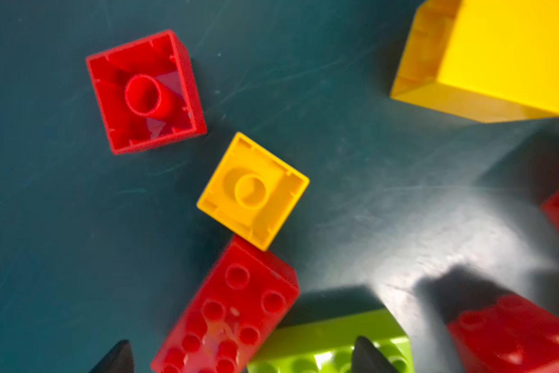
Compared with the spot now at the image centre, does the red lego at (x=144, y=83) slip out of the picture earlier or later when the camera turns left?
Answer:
later
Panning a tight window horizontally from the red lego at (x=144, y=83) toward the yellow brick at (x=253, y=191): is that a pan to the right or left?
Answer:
right
